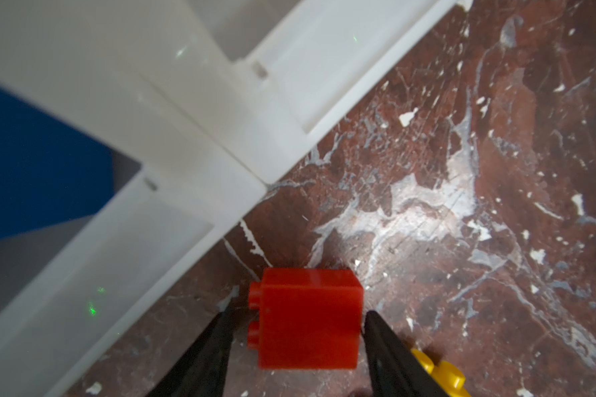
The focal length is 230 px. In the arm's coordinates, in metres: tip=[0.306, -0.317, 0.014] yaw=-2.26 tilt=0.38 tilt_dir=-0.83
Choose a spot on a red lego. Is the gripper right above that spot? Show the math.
Red lego: pixel (304, 335)
Where the gripper would land: (296, 325)
Error right in the image ≈ 0.002 m
Error up in the image ≈ 0.003 m
Image right, in the arm's axes = (cos(yaw), sin(yaw)) = (cos(-2.26), sin(-2.26)) = (-0.636, -0.772)
Image up, in the arm's axes = (-sin(yaw), cos(yaw)) = (0.772, -0.636)
Move = error right × image right + error up × image up = 0.002 × (-0.636, -0.772) + 0.003 × (0.772, -0.636) = (0.001, -0.003) m
New position = tip + move = (0.306, -0.317) + (0.001, -0.003) = (0.307, -0.320) m
Length of the move = √(0.001² + (-0.003)²) = 0.003 m
Lined up (within 0.02 m)? 0.003 < 0.02, so yes
